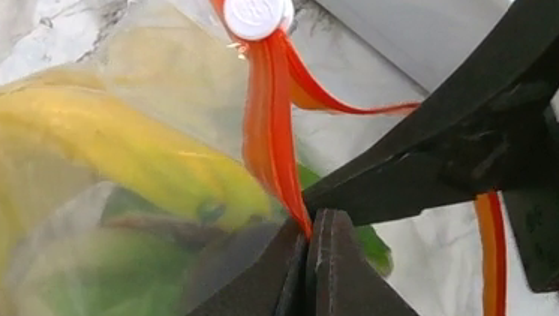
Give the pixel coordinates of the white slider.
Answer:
(258,9)

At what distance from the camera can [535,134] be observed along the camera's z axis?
0.188m

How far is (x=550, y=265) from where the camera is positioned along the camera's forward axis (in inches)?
7.47

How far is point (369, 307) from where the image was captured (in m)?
0.088

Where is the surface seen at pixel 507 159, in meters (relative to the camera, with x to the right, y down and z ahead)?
(0.072, 0.000, 0.199)

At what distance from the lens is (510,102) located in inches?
6.68

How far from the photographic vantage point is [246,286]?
9.8 centimetres

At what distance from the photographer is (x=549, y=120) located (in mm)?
185

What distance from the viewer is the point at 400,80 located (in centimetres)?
51.5

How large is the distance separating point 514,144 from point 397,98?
0.322m

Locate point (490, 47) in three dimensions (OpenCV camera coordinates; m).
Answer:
(0.057, -0.030, 0.170)

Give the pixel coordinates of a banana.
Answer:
(110,149)

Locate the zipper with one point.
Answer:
[266, 120]

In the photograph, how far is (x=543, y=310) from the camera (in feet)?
1.612
